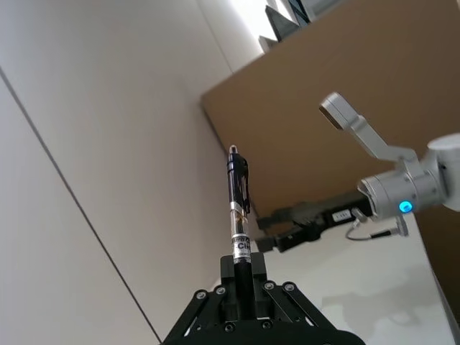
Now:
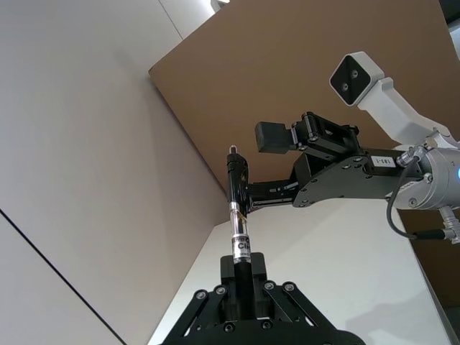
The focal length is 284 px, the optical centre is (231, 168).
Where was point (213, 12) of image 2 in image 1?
[260, 50]
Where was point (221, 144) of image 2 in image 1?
[258, 167]
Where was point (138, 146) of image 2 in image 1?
[184, 161]
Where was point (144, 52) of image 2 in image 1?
[198, 80]
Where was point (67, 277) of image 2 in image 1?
[116, 265]
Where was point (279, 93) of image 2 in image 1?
[316, 125]
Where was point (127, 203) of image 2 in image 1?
[170, 210]
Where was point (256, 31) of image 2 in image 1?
[300, 70]
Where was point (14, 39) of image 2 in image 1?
[102, 64]
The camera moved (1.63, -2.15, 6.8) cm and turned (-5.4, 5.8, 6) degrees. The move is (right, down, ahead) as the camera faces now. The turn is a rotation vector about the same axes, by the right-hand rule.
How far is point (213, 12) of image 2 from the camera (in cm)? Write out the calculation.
Match in image 1: (260, 50)
Lens distortion: small
Without the rotation = (260, 50) rotated by (5.4, -5.8, -6) degrees = (217, 17)
Parallax in y = 17 − 12 = 5 px, too small to triangulate
Estimated depth ≈ 125.8 cm
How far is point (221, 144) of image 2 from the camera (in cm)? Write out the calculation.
Match in image 1: (258, 167)
Lens distortion: small
Without the rotation = (258, 167) rotated by (5.4, -5.8, -6) degrees = (228, 139)
Parallax in x = 228 − 221 = 7 px, too small to triangulate
Estimated depth ≈ 82.1 cm
